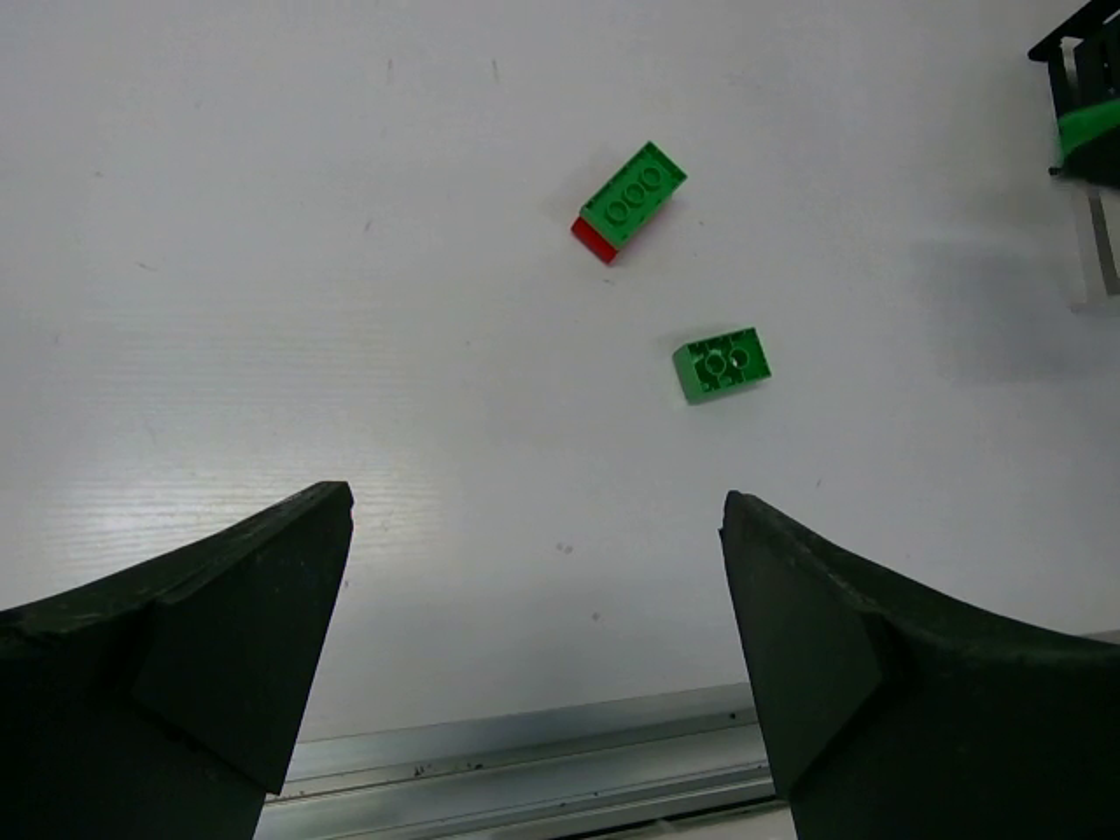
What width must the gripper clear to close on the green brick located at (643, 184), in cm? 3.1 cm
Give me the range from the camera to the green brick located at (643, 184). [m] 0.397 m
